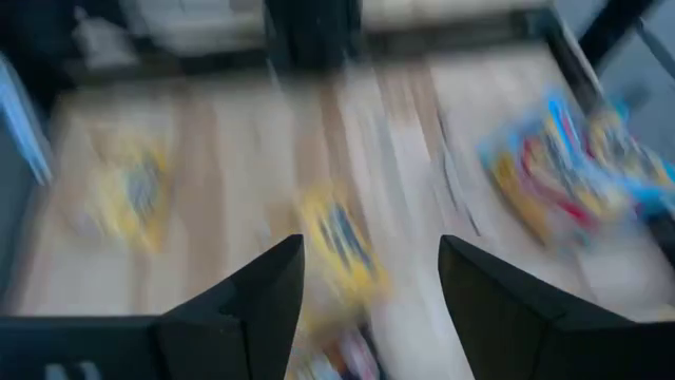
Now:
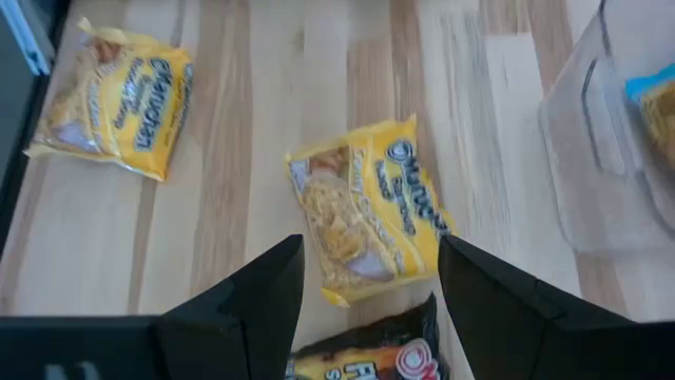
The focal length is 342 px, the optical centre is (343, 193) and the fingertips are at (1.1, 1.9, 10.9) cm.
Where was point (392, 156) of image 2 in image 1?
[333, 218]
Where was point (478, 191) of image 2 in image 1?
[395, 238]
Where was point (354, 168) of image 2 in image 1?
[306, 229]
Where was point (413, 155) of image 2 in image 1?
[347, 217]
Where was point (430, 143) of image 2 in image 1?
[359, 207]
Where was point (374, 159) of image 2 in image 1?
[320, 221]
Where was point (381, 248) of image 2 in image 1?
[330, 283]
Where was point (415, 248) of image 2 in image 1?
[353, 282]
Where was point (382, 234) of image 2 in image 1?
[330, 274]
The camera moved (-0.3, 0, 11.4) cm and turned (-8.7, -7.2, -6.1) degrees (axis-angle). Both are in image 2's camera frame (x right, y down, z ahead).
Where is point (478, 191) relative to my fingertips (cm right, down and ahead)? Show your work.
Same point in image 1: (395, 238)
Lens distortion: small
Without the rotation = (395, 238) rotated by (8.7, 7.2, 6.1) degrees = (437, 194)
Disparity in x = 437 - 478 = -41 px
Pixels from centre = 437 - 343 = 94 px
Depth = (focal length · move right - pixels from centre · move ahead) / disparity = (342 · (-0.3) - 94 · 11.4) / (-41) = (-102.6 - 1071.6) / (-41) = -1174.2 / (-41) = 28.6 cm
Right of the camera = (x - centre x) · depth / focal length = (478 - 343) · 28.6 / 342 = 11.3 cm
Down from the camera = (y - centre y) · depth / focal length = (191 - 193) · 28.6 / 342 = -0.2 cm
Offset = (right, down, depth) - fingertips = (11.3, -0.2, 28.6) - (1.1, 1.9, 10.9) = (10.2, -2.1, 17.7) cm
Would the fingertips close on that exact spot? no
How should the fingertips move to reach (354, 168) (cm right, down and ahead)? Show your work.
Same point in image 1: (306, 229)
Lens distortion: small
Without the rotation = (306, 229) rotated by (8.7, 7.2, 6.1) degrees = (348, 175)
Disparity in y = 175 - 168 = 7 px, too small to triangulate
Depth by eye ≈ 26.2 cm
Right of the camera = (x - centre x) · depth / focal length = (354 - 343) · 26.2 / 342 = 0.8 cm
Down from the camera = (y - centre y) · depth / focal length = (168 - 193) · 26.2 / 342 = -1.9 cm
Offset = (right, down, depth) - fingertips = (0.8, -1.9, 26.2) - (1.1, 1.9, 10.9) = (-0.3, -3.8, 15.3) cm
Would the fingertips close on that exact spot? no
